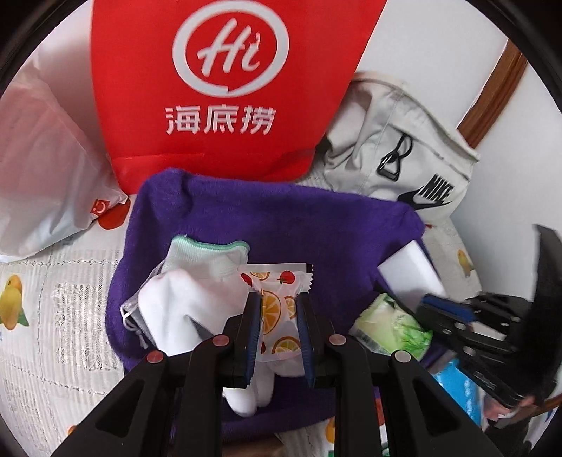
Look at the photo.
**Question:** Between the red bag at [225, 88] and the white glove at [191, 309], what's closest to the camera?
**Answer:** The nearer one is the white glove.

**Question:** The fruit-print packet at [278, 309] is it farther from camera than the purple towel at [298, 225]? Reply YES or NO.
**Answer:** NO.

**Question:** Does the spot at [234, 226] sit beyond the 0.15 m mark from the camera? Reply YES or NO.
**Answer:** YES.

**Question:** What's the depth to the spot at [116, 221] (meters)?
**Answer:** 0.178 m.

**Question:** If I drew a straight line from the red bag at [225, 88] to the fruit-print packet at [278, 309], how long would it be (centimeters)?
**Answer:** About 16.5 cm apart.

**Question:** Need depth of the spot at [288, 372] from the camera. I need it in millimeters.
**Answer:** Looks like 113 mm.

